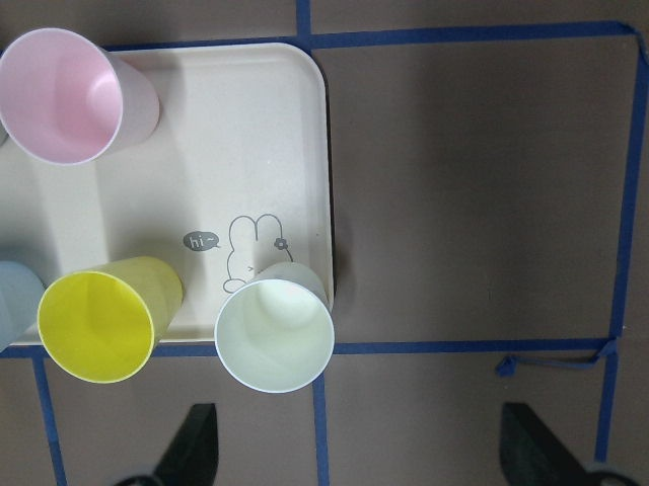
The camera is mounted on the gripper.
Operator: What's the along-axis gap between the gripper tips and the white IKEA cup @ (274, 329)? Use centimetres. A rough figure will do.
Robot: Roughly 21 cm.
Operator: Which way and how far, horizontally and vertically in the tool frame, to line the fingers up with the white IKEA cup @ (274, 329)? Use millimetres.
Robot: 56 mm left, then 35 mm down.
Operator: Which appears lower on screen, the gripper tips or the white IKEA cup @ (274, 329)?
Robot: The gripper tips.
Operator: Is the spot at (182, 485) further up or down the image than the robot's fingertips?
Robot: Down.
